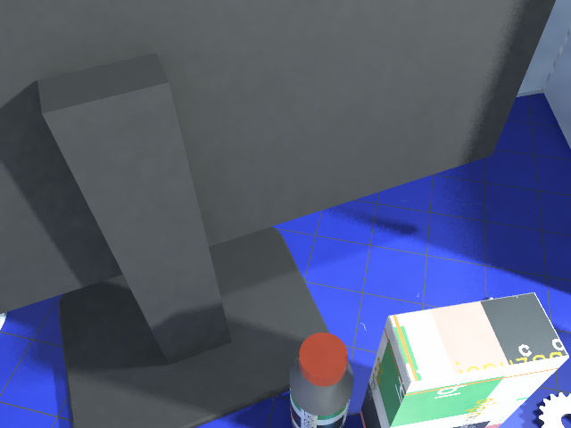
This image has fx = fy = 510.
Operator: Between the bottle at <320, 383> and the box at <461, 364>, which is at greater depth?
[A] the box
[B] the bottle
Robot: [B]
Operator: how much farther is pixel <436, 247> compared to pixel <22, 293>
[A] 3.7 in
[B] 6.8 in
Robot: [B]
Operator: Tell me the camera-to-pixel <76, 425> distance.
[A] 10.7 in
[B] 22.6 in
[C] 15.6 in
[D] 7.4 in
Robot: [C]
